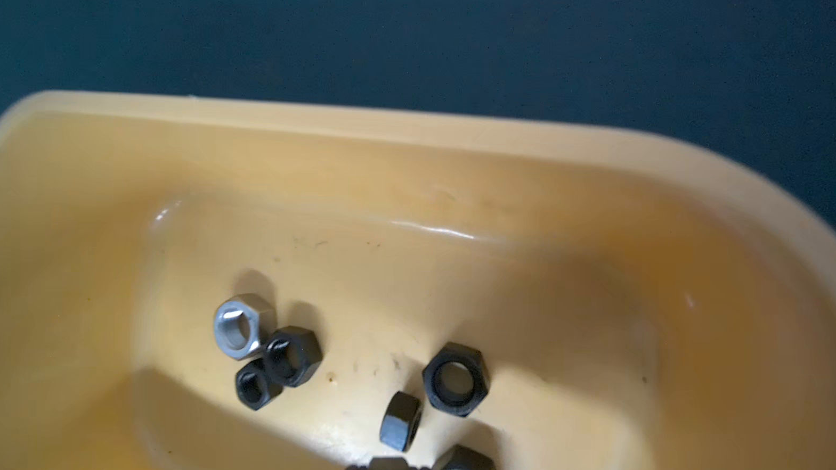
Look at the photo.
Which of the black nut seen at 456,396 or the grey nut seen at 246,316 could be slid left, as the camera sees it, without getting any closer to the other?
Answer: The grey nut
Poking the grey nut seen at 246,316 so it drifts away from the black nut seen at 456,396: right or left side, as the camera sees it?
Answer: Right
